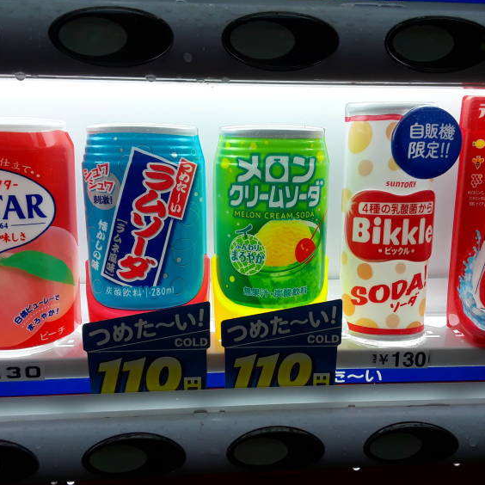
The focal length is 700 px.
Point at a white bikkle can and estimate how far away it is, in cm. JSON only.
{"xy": [383, 230], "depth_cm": 40.0}
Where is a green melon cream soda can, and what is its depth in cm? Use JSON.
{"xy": [269, 218], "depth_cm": 38.3}
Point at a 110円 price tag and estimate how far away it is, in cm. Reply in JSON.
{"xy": [149, 351], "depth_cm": 36.5}
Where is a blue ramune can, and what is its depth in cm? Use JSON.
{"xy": [144, 217], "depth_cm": 37.5}
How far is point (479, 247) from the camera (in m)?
0.43
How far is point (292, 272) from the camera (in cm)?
39.4
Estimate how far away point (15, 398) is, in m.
0.39
